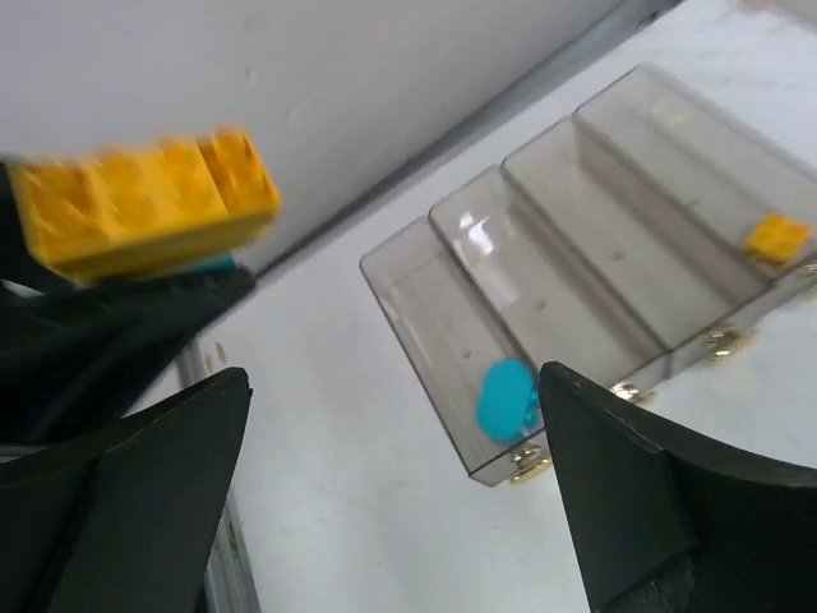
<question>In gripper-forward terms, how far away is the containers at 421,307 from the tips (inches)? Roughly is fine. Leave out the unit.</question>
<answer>9</answer>
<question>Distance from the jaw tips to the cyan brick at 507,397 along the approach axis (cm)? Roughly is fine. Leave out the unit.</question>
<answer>12</answer>
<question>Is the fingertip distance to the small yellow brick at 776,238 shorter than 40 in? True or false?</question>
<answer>true</answer>
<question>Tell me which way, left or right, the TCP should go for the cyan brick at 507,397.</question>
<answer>right</answer>
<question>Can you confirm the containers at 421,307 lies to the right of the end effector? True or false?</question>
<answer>true</answer>
